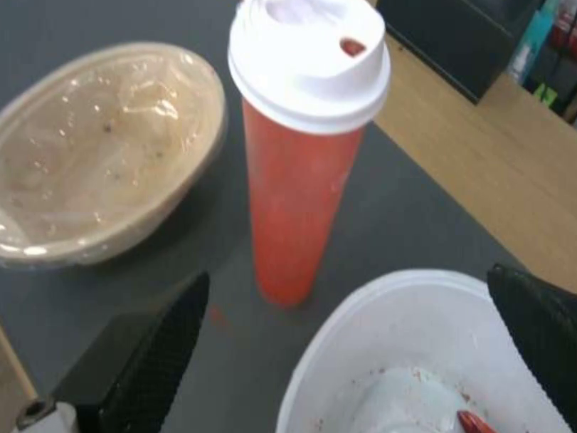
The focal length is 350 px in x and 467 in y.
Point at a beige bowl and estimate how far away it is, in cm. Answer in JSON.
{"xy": [83, 155], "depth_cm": 31.7}
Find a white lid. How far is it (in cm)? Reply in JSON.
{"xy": [311, 66], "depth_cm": 16.4}
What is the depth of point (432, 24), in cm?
50.1
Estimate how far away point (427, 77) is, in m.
0.523
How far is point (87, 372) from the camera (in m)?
0.077
